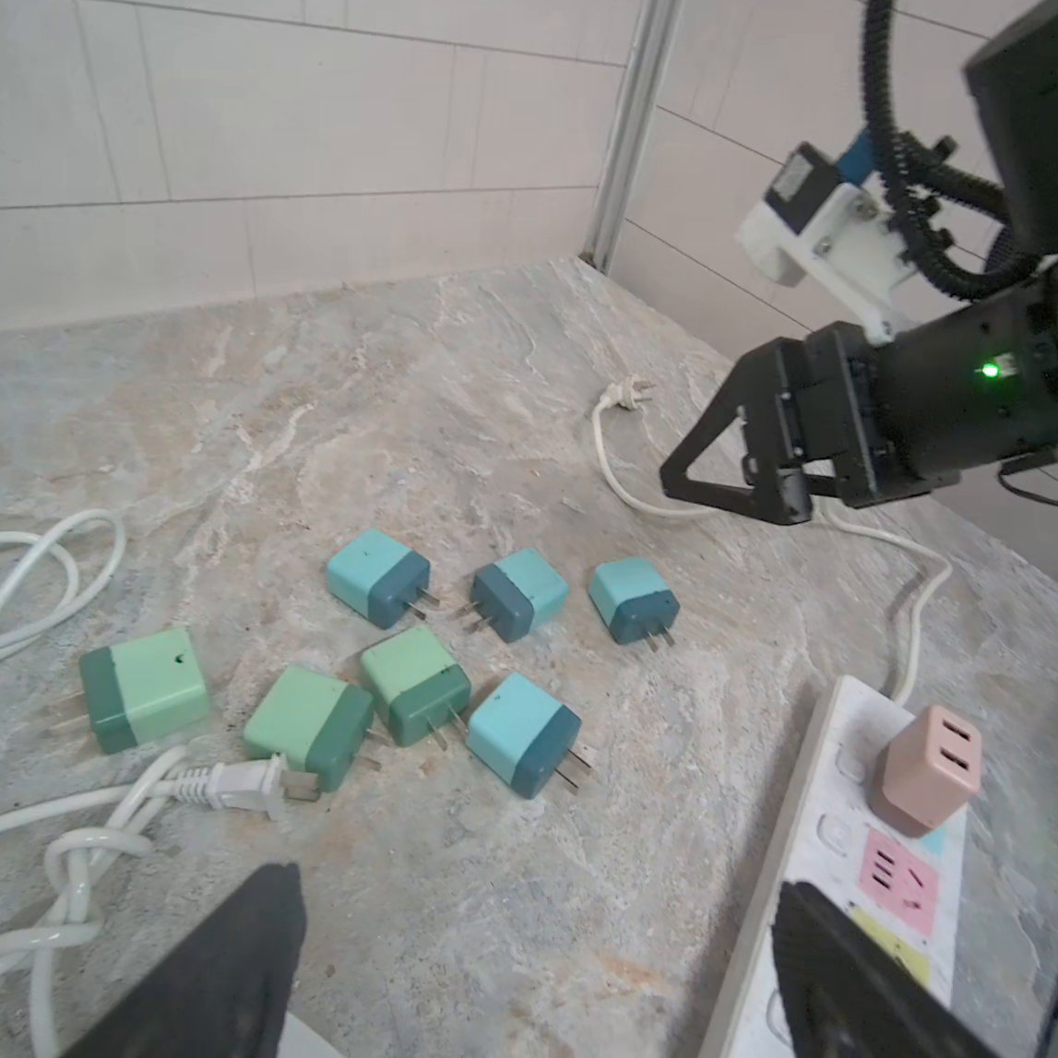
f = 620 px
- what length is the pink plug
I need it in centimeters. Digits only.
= 5.4
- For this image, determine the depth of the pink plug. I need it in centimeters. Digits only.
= 28.1
